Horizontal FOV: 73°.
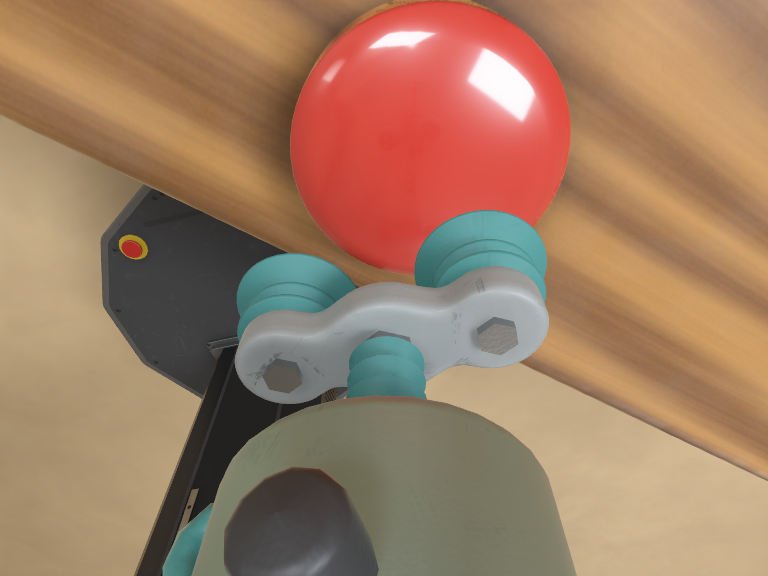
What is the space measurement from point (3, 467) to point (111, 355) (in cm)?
65.9

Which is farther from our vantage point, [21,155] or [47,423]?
[47,423]

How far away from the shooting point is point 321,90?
20.2cm

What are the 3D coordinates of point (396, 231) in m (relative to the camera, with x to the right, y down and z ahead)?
(0.006, -0.025, 0.231)

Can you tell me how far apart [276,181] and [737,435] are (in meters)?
0.36

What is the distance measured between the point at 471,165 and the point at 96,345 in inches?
54.26

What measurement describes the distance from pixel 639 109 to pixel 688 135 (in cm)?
2.9

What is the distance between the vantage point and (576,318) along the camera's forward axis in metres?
0.31

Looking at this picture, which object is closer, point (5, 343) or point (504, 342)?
point (504, 342)

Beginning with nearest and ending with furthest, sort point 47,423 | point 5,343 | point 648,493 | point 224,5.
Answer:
point 224,5 < point 5,343 < point 47,423 < point 648,493

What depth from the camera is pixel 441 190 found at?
22.0cm

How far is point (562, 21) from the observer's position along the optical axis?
0.22 meters

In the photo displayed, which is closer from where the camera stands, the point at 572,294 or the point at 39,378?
the point at 572,294

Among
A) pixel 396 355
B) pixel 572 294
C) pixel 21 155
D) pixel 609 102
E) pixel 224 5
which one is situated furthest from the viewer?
pixel 21 155

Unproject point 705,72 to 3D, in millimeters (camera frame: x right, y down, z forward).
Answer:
(143, -96, 230)

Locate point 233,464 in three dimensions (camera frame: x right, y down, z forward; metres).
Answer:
(-0.021, 0.025, 0.072)

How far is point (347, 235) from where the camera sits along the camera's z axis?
0.23 meters

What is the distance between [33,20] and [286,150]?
0.12m

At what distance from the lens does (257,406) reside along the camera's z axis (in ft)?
2.71

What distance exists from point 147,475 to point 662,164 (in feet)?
5.80

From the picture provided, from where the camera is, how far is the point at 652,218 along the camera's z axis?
0.887 ft

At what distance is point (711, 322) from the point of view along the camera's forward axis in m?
0.31

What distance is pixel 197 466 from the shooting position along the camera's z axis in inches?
29.64
